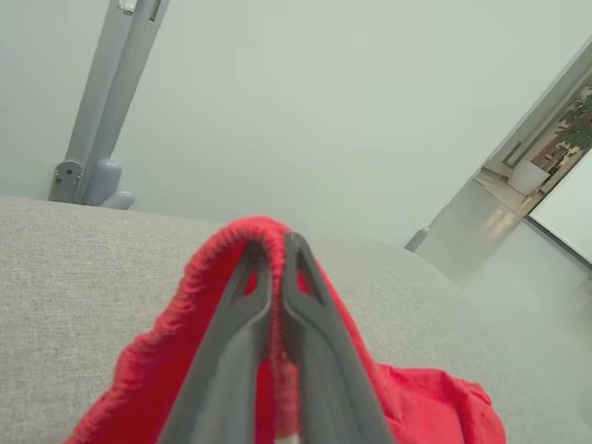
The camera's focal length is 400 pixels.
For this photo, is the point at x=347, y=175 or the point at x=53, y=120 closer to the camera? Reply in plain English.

The point at x=53, y=120 is nearer.

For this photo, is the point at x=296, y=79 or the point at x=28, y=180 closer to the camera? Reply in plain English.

The point at x=28, y=180 is nearer.

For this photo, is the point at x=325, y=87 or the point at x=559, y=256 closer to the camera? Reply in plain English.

The point at x=325, y=87 is nearer.

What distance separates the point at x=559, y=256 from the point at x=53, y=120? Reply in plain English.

Around 157 in.

